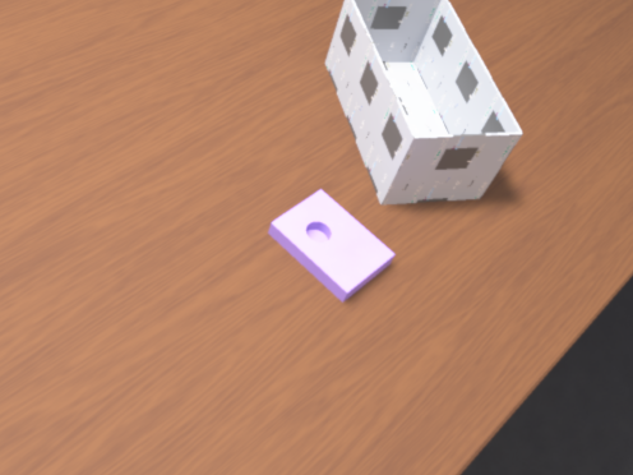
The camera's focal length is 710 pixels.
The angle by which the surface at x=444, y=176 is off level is 90 deg.
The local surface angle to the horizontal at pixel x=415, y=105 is 0 deg.
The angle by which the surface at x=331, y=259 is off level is 0 deg.
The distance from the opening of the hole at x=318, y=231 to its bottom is 0.9 centimetres.
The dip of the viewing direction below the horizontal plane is 50 deg.
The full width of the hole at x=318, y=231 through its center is 1.8 centimetres.
